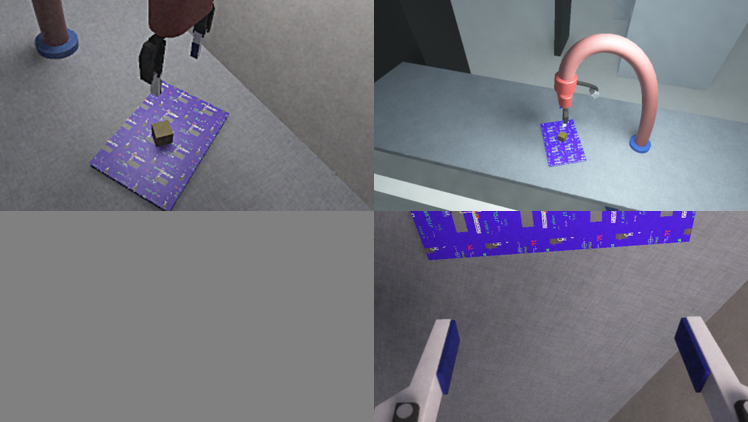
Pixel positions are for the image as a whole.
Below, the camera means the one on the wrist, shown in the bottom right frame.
### For this image, determine the depth of the point at (395, 251). [millimeters] A rough figure will do.
309

### What's the z-distance of the point at (608, 254) from the camera? [millimeters] A rough figure will do.
320

### Looking at this photo, what's the depth of the point at (376, 398)? [millimeters] A rough figure will do.
480

### I'm checking: the point at (405, 250) further than 400 millimetres from the camera?
no

### Of the two, the point at (459, 396) and the point at (667, 279), which is closest to the camera?
point at (667, 279)

### The point at (705, 318) is how far from the camera? [millimeters] A rough figure will do.
384

